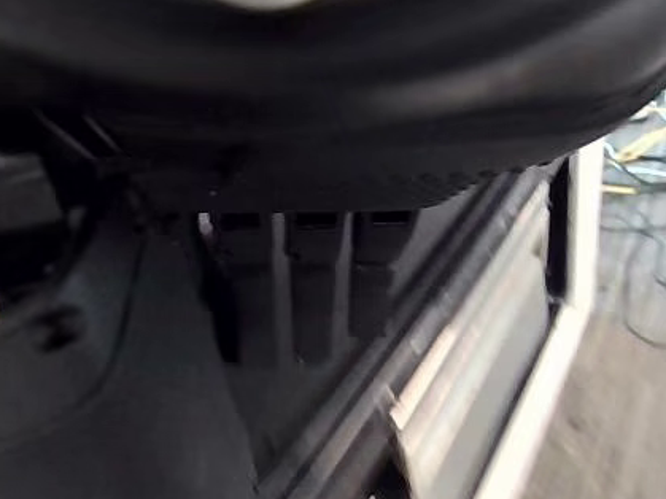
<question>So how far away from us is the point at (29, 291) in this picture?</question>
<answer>5.1 centimeters</answer>
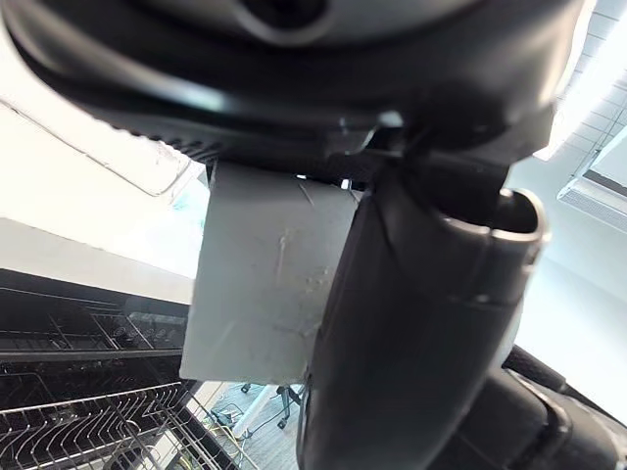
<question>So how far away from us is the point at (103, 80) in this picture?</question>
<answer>4.8 centimeters</answer>
